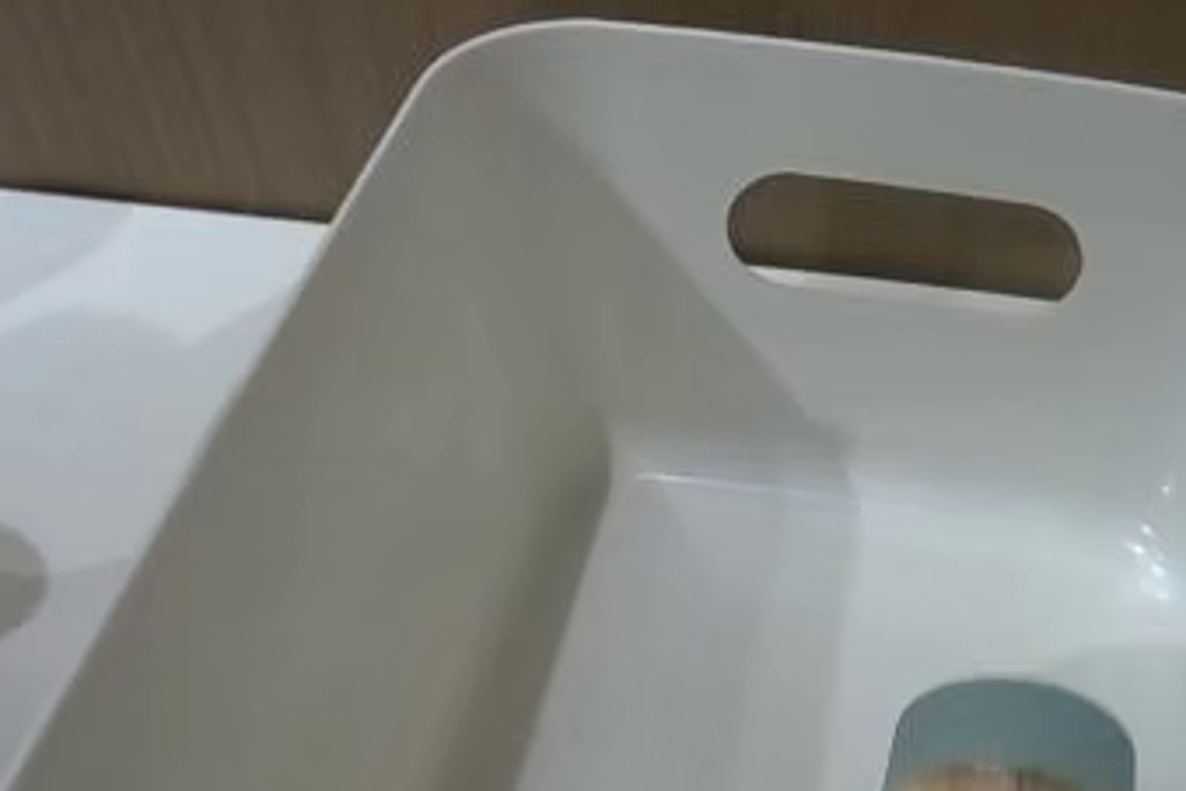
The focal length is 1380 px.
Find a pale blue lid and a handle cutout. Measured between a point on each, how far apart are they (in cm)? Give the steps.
Pale blue lid: pixel (970, 726), depth ≈ 26.3 cm
Handle cutout: pixel (792, 222), depth ≈ 40.9 cm
Difference across the image ≈ 13.8 cm
Depth difference = 40.9 - 26.3 = 14.6 cm
Straight-line distance = √(difference across the image² + depth difference²) = √(13.8² + 14.6²) = 20.1 cm
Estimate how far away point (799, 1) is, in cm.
35.6
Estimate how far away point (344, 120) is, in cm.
39.8
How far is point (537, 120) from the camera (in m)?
0.289
